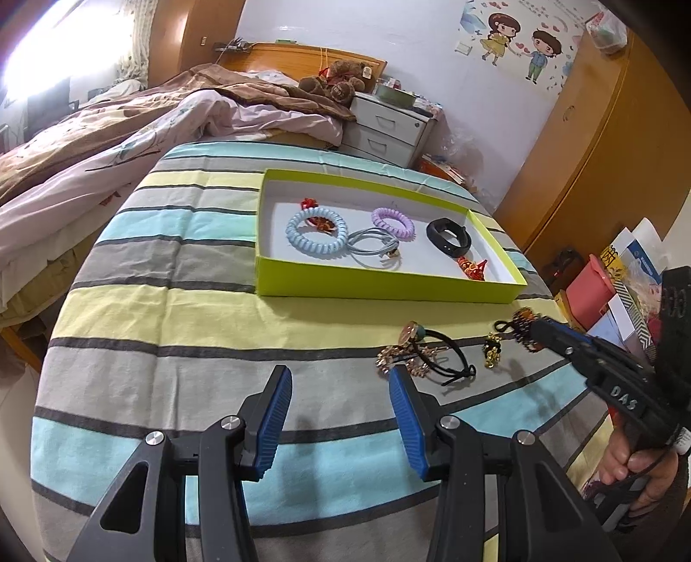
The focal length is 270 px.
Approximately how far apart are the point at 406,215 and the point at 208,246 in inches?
9.46

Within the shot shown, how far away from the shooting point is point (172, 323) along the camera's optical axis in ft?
0.47

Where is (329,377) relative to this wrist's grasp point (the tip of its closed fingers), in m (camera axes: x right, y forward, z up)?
(-0.008, 0.028, -0.011)

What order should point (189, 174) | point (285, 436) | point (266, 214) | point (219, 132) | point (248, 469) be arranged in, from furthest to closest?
point (219, 132), point (189, 174), point (266, 214), point (285, 436), point (248, 469)

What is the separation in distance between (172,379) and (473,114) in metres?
1.84

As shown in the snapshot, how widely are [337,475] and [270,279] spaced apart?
126 mm

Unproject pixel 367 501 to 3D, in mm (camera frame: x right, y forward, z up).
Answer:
(13, 112, -105)

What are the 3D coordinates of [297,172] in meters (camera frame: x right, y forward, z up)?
(-0.049, 0.259, 0.140)

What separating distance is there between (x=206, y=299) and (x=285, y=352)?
66 millimetres

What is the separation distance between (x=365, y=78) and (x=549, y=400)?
168.5 centimetres

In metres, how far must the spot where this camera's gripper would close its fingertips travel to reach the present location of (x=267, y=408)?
0.05

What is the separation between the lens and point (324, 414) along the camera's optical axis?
0.14 metres

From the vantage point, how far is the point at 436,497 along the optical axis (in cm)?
11.9

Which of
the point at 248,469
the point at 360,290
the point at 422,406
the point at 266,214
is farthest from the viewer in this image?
the point at 266,214

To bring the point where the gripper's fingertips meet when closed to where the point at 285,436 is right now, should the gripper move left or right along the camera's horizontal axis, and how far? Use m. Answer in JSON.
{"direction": "left", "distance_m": 0.030}

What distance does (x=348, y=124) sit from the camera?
114.5cm

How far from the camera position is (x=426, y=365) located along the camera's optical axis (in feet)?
0.59

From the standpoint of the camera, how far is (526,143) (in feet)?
3.74

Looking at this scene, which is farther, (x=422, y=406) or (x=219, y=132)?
(x=219, y=132)

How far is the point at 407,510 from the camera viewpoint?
0.367 feet

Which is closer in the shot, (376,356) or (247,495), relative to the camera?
(247,495)

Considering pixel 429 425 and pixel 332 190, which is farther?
pixel 332 190

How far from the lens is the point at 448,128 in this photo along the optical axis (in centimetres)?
128.6

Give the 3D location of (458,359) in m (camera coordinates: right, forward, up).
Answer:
(0.093, 0.196, -0.046)

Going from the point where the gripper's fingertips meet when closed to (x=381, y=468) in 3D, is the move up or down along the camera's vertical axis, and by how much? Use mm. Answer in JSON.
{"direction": "down", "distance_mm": 58}

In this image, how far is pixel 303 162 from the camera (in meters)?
0.35

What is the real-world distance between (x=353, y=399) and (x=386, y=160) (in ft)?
4.42
